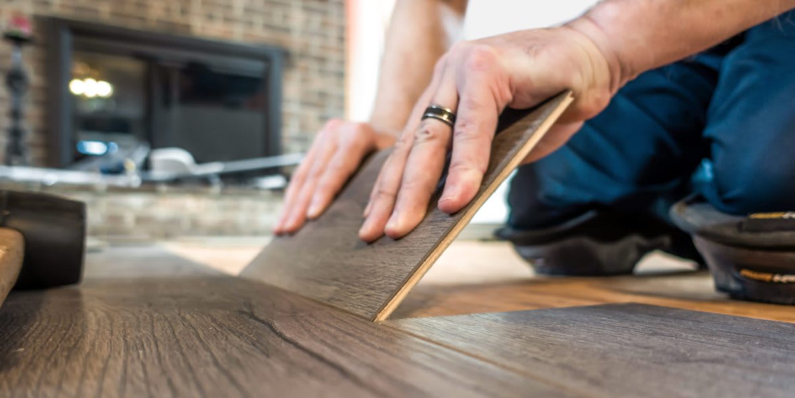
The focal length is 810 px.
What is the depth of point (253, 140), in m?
3.62
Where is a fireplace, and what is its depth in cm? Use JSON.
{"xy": [159, 94], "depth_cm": 337.6}
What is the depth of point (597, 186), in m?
1.15
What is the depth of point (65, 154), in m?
3.16
